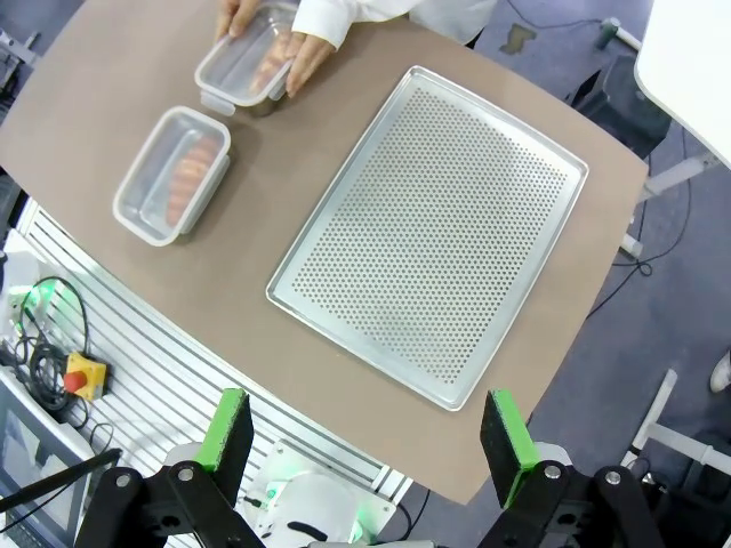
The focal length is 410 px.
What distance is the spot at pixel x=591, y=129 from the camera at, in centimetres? ~55.0 cm
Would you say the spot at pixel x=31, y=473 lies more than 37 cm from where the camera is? yes
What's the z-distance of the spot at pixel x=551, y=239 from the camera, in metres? ~0.540 m
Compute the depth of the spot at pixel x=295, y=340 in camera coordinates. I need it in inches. ~21.8 in
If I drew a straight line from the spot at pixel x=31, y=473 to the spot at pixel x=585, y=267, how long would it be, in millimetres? ~1190 mm
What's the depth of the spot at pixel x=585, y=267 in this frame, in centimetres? ~53.8 cm
